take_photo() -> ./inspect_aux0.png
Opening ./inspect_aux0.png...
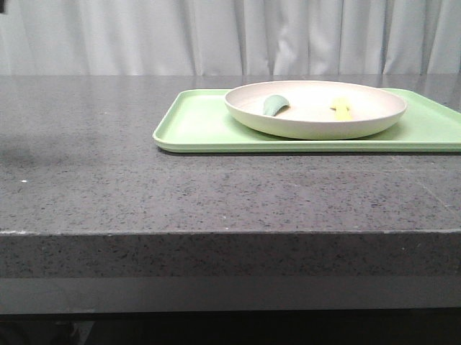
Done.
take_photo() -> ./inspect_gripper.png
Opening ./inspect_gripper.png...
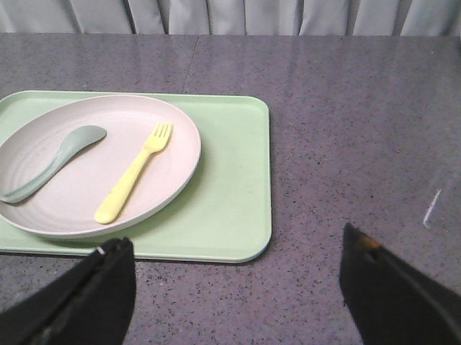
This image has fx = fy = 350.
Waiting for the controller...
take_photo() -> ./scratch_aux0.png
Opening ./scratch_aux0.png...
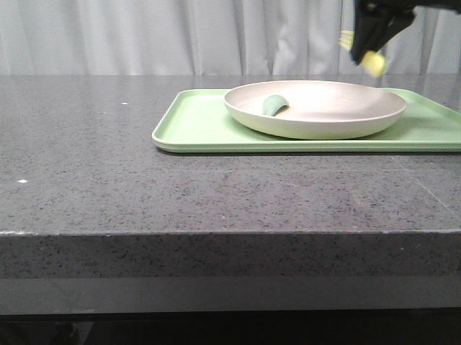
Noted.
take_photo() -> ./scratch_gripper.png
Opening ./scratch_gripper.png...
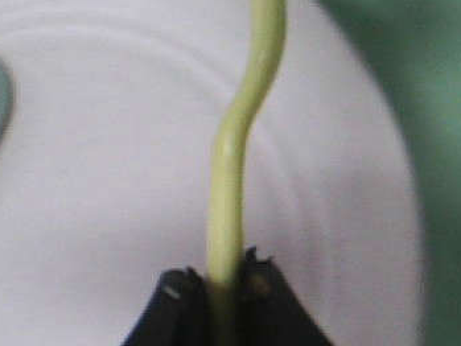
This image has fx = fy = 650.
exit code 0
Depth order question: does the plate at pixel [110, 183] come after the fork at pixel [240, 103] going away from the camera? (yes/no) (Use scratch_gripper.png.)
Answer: Yes.
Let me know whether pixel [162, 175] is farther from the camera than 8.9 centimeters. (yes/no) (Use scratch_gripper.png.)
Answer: Yes.
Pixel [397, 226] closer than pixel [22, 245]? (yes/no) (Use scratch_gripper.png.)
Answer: Yes.
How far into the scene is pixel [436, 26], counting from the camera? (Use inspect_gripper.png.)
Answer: 66.0 centimeters from the camera.
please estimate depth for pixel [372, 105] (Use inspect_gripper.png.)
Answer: Close to 50.1 centimeters.
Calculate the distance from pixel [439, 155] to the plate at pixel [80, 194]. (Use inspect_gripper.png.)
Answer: My estimate is 41.3 centimeters.
